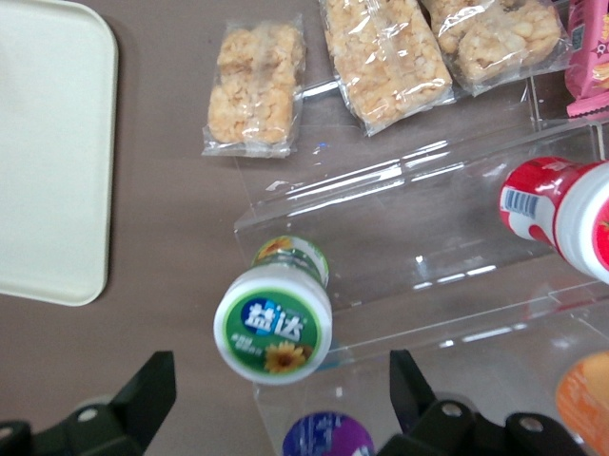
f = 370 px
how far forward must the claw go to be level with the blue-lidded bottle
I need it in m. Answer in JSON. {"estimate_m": 0.020}
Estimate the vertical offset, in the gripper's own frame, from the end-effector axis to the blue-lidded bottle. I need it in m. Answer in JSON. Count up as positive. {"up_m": -0.053}
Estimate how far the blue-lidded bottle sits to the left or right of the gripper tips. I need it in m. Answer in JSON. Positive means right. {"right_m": 0.018}
